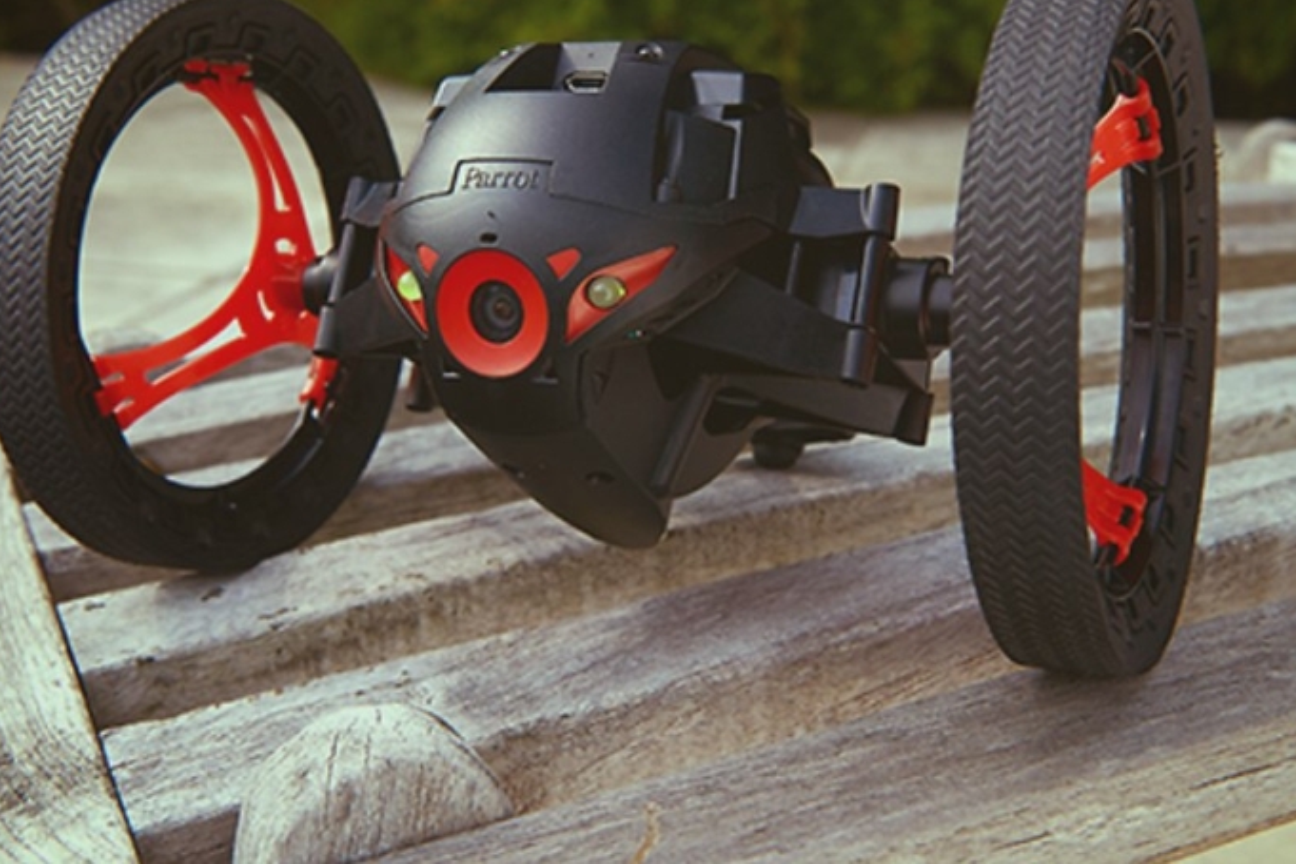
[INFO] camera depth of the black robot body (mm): 408
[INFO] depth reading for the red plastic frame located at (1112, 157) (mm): 413
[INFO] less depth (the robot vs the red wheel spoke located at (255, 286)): robot
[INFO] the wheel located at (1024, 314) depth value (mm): 375
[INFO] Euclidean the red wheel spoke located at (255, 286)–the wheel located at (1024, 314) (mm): 161
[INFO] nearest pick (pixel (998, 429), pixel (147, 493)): pixel (998, 429)
